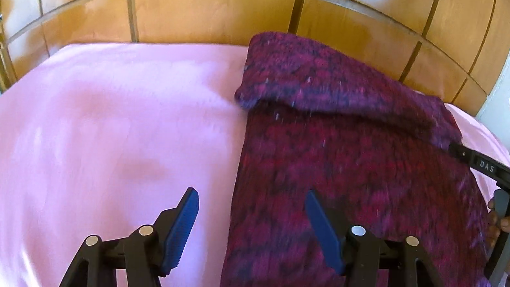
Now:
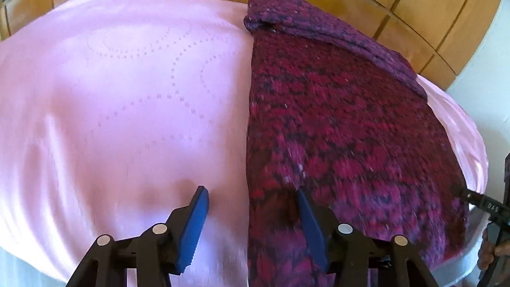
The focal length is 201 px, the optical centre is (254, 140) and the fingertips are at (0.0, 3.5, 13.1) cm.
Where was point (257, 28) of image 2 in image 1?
[254, 106]
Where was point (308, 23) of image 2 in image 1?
[328, 95]
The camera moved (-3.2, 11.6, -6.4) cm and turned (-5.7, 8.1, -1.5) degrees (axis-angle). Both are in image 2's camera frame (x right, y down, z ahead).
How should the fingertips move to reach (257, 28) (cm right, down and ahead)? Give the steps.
In image 1: (254, 106)
Lens distortion: too large to triangulate
Depth by eye ≈ 26.3 cm
Right of the camera ≈ 0.5 cm
Down from the camera ≈ -16.5 cm
From the fingertips = (right, down, depth) - fingertips = (0.5, -16.5, 26.3) - (0.0, 3.5, 13.1) = (0.5, -20.0, 13.2) cm
Between the fingers? no
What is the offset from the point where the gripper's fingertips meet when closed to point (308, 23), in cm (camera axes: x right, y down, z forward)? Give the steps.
In image 1: (328, 95)
Lens distortion: too large to triangulate
Depth by eye ≈ 25.6 cm
Right of the camera ≈ 8.1 cm
Down from the camera ≈ -17.7 cm
From the fingertips = (right, down, depth) - fingertips = (8.1, -17.7, 25.6) - (0.0, 3.5, 13.1) = (8.1, -21.2, 12.5) cm
Between the fingers? no
